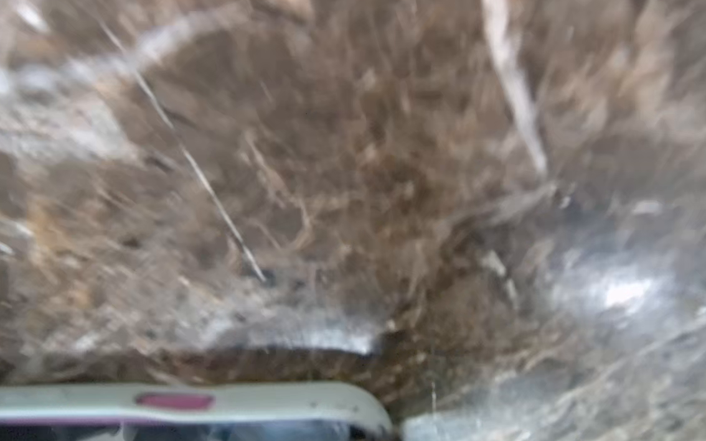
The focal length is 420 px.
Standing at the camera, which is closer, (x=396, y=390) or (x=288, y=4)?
(x=288, y=4)

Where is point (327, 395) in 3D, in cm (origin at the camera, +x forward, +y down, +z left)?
(10.0, 3.9, 0.6)

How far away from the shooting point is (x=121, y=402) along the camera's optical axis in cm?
11.0

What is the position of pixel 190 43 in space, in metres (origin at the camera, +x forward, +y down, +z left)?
(0.085, -0.033, 0.032)

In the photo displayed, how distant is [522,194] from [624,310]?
0.104ft

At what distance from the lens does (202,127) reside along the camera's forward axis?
0.09m

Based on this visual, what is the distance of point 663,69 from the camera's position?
2.72 inches

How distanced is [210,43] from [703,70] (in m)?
0.09

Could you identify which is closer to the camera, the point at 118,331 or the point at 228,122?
the point at 228,122

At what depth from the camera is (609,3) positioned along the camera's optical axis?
0.223 ft

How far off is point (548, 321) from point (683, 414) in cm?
3.6

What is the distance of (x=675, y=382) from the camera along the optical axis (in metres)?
0.09

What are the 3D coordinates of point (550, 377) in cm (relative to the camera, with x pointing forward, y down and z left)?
(9.1, 3.3, -4.4)

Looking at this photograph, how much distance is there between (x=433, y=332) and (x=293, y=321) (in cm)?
3.3

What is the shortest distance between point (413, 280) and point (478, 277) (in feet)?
0.05

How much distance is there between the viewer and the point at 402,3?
0.07 m

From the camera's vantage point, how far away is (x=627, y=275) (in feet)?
0.27

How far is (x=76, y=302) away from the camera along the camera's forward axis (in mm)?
111

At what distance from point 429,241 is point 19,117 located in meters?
0.10

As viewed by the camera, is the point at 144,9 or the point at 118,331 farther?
the point at 118,331

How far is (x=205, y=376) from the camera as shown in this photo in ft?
0.36
